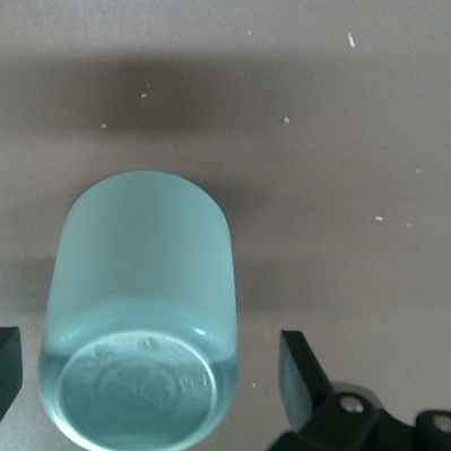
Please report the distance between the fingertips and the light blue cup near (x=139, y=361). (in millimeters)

It's 53 mm.

